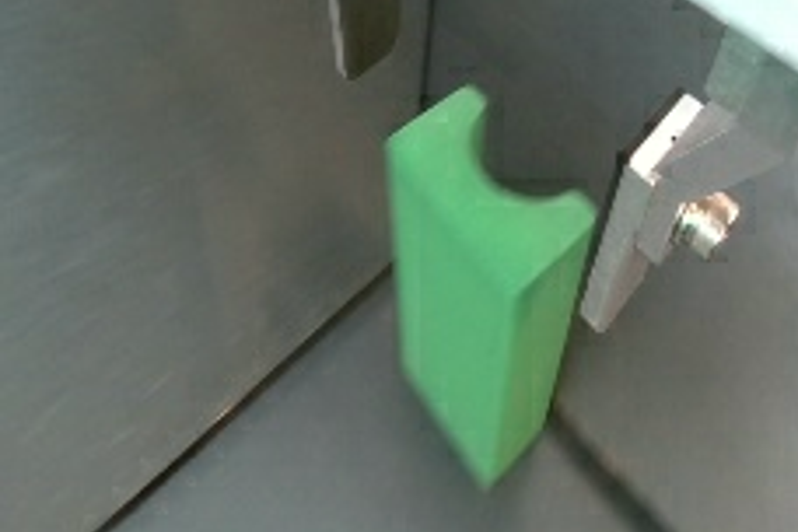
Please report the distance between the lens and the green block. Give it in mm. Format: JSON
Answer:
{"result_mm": 155}
